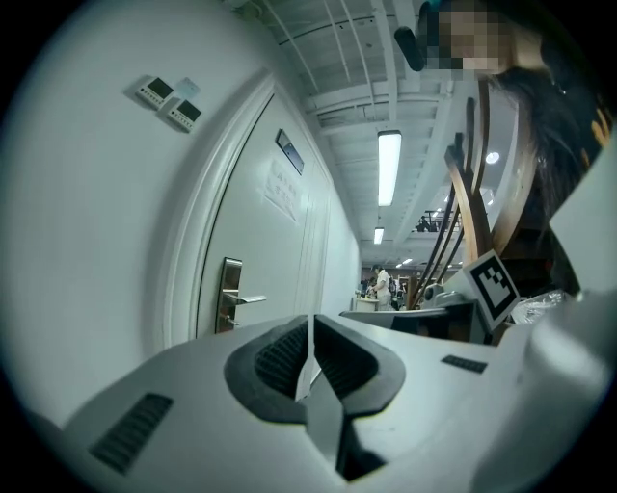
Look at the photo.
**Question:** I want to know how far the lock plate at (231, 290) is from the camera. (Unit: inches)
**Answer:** 16.8 inches

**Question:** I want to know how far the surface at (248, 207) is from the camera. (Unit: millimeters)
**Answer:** 501 millimeters

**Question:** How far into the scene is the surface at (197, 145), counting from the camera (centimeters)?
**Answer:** 29.9 centimeters

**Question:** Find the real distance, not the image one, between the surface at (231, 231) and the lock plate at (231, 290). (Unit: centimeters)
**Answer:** 19.2 centimeters

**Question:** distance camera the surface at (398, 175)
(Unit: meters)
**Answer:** 1.717 meters

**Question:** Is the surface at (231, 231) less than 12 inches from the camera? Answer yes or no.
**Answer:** No

